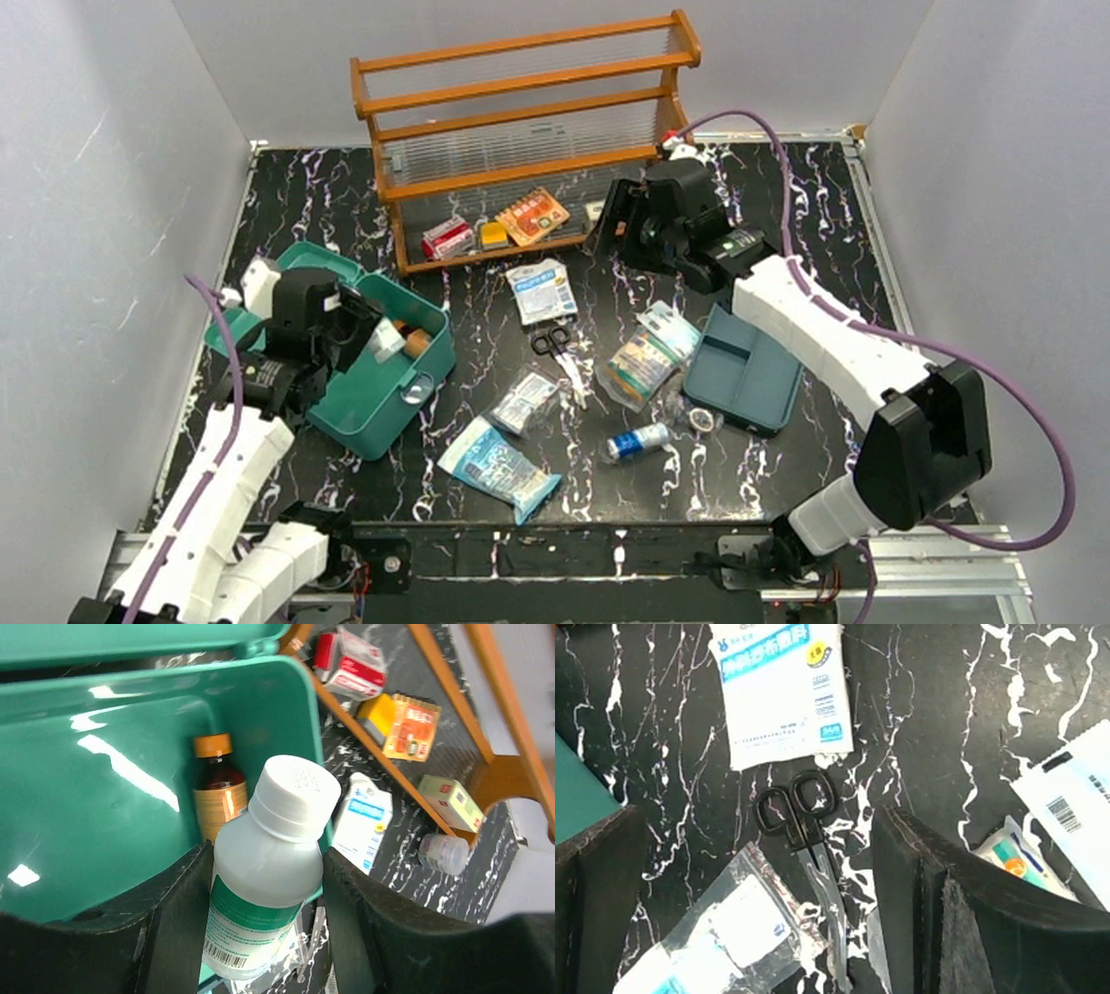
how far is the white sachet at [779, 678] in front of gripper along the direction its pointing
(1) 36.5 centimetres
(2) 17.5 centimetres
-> (2)
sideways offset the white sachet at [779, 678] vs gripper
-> Right: 0.7 centimetres
